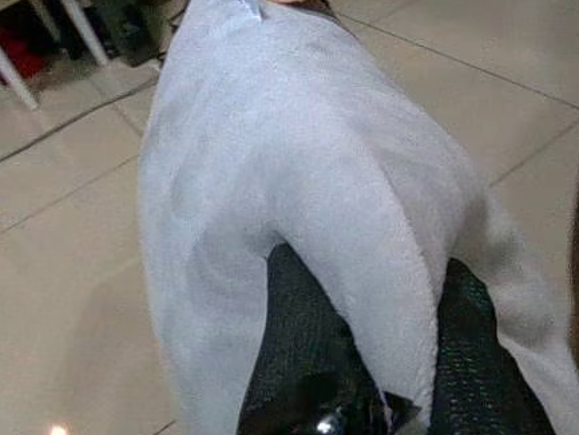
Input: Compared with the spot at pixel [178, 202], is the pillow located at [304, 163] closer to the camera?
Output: yes
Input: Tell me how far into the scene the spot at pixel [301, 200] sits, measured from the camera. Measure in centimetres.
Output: approx. 7.7 centimetres
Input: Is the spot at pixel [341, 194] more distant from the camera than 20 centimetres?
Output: no
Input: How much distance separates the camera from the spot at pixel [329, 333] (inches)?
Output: approx. 2.4 inches
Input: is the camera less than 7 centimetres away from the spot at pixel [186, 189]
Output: no
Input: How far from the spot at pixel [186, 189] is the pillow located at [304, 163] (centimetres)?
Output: approx. 6.2 centimetres
